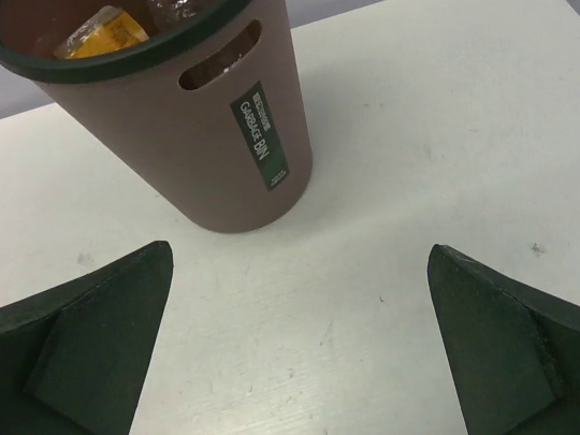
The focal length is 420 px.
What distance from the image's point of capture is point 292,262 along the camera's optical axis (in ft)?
1.33

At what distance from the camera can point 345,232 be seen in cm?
40.9

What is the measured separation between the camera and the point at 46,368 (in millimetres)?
82

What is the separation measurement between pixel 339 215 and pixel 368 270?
2.50 inches

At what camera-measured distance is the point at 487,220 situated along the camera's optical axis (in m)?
0.38

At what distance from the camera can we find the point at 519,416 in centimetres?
8.6

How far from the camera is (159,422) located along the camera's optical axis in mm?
367

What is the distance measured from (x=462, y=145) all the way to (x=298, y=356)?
0.26 metres

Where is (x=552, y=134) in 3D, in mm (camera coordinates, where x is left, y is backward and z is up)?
(-265, -409, 83)

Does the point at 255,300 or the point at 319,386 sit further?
the point at 255,300

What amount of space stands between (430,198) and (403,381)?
0.17m

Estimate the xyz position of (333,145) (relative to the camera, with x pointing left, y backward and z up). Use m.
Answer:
(-0.048, -0.458, 0.079)

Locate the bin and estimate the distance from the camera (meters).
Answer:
(182, 148), 0.290 meters

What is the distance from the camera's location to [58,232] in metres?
0.48

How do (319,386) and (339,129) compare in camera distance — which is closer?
(319,386)

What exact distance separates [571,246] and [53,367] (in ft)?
1.31

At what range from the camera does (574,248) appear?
0.36m

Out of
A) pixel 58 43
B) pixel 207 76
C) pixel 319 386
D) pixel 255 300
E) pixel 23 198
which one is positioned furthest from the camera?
pixel 23 198
